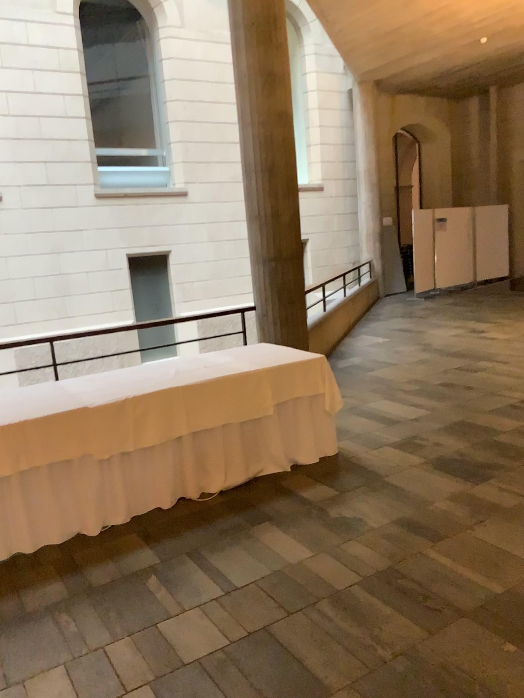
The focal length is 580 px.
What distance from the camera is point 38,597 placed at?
108 inches

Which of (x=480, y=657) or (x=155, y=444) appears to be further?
(x=155, y=444)

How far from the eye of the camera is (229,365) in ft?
13.2

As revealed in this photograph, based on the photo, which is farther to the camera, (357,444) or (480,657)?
(357,444)

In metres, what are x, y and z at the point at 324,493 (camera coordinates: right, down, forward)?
(0.39, 0.93, 3.58)

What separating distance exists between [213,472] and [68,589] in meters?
1.18

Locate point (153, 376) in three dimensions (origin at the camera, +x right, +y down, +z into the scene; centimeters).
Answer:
(-70, 23, 380)

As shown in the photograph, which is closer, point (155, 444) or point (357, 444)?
point (155, 444)

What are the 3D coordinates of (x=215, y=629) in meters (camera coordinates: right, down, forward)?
(-0.19, 1.19, 2.40)

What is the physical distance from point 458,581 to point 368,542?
503 millimetres

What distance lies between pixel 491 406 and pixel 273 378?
2.11 m

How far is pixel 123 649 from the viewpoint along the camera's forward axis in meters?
2.33

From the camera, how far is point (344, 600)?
2.52 metres

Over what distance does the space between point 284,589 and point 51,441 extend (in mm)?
1461

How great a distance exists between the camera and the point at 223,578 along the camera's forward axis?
9.06ft

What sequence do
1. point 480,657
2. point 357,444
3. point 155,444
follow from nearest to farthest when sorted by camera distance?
point 480,657 → point 155,444 → point 357,444

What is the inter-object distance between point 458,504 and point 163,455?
1738 millimetres

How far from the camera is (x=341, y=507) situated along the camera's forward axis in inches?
133

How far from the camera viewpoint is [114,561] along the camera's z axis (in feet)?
9.83

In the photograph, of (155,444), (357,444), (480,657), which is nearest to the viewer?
(480,657)

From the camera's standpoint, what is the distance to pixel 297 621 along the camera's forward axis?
2.41m

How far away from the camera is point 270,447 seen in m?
3.94

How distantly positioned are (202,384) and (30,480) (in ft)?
3.66
